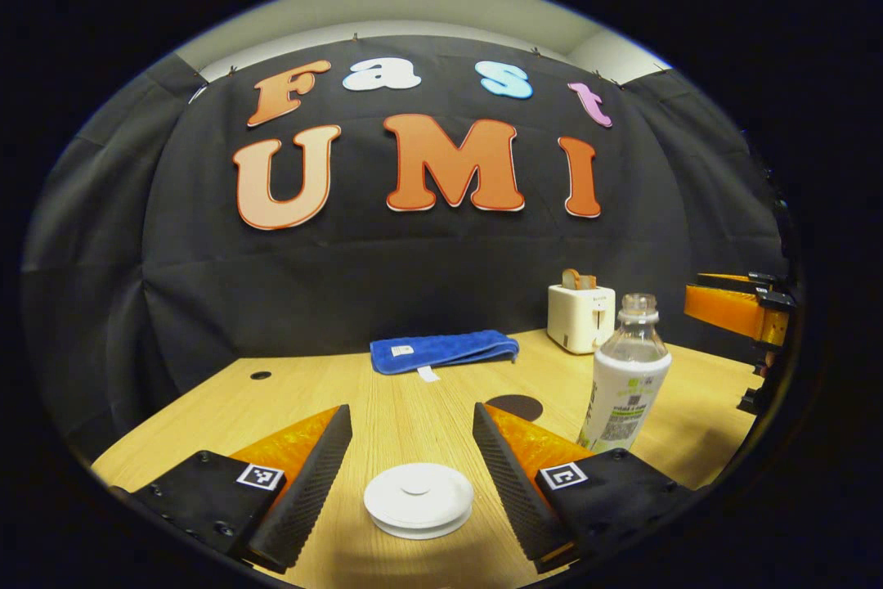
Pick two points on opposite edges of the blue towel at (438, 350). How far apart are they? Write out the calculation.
Actual size ~ 35.0 cm
Edges: (372, 358), (516, 341)
Apparent size = sqrt((516 - 372)**2 + (358 - 341)**2) = 145 px
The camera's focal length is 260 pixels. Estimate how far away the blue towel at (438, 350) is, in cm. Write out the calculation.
Distance from the camera = focal length * actual size / apparent size = 260 * 35.0 / 145 = 62.8 cm
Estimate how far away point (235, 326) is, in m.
0.603
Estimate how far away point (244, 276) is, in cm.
58.1
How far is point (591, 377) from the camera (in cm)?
40.6
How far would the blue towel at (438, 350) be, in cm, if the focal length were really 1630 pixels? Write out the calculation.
Distance from the camera = focal length * actual size / apparent size = 1630 * 35.0 / 145 = 393.4 cm
